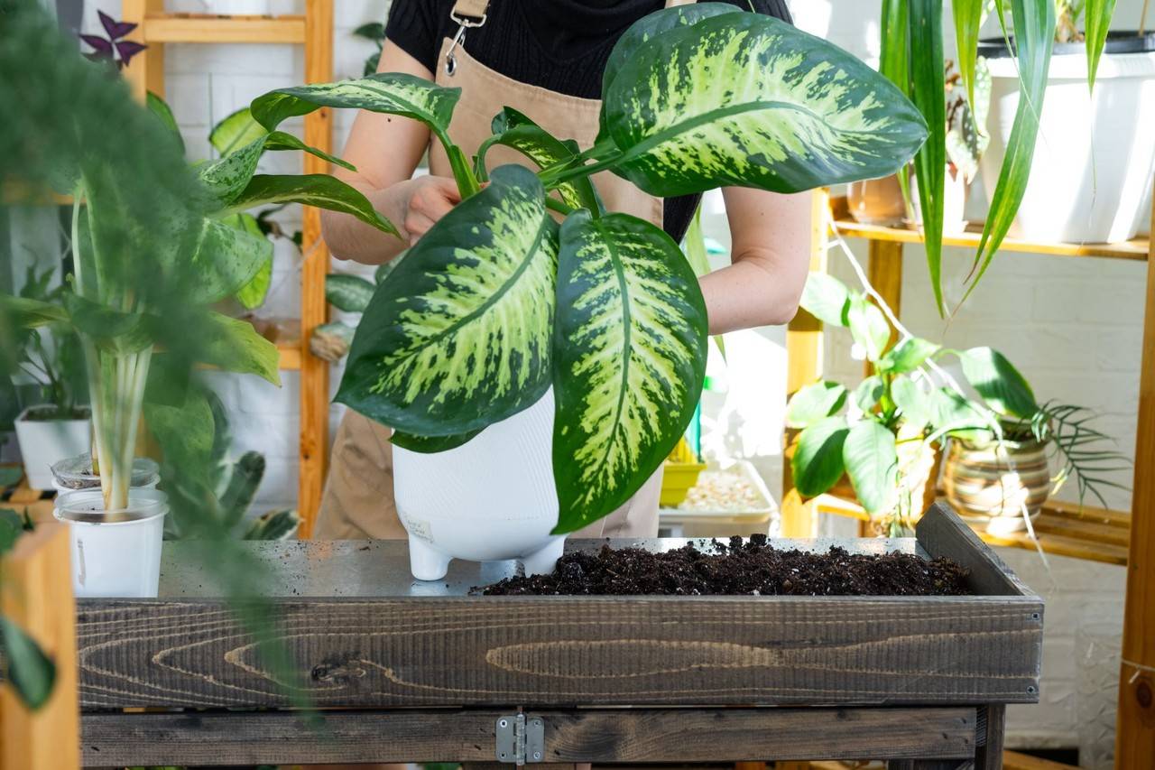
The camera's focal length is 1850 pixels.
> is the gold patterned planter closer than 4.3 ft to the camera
no
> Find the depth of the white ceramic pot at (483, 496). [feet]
approx. 5.2 ft
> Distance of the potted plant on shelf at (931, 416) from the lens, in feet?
approx. 9.3 ft
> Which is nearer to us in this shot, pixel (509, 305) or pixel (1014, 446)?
pixel (509, 305)
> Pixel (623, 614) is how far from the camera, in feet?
approx. 5.1 ft
